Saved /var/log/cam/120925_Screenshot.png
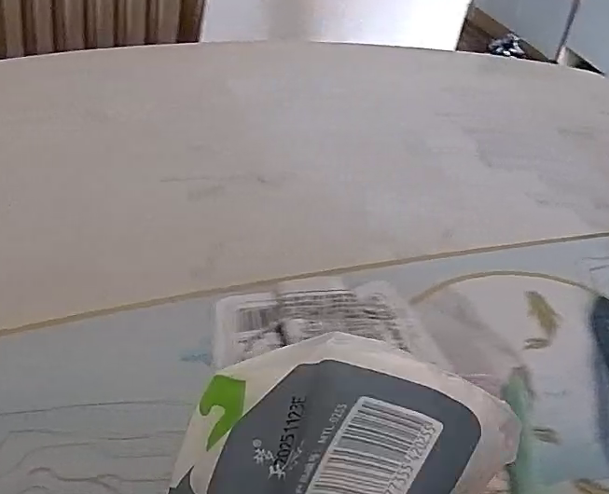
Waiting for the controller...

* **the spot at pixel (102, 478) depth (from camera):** 25.6 centimeters
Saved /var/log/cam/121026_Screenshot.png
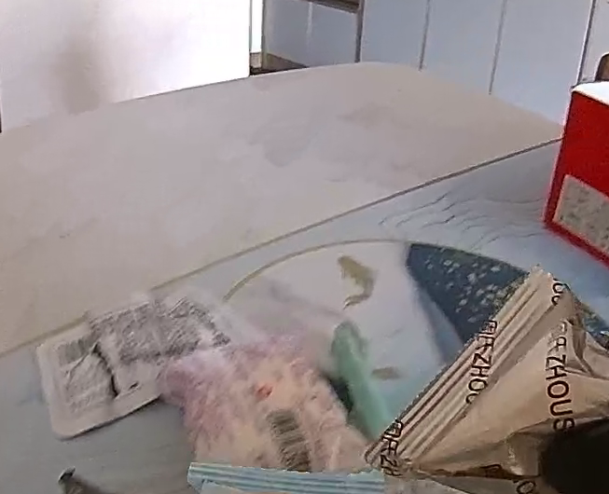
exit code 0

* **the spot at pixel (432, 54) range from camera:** 260.5 centimeters
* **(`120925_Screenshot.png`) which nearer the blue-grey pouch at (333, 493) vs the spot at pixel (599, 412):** the blue-grey pouch at (333, 493)
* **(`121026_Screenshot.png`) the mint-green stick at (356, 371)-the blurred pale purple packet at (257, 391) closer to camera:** the blurred pale purple packet
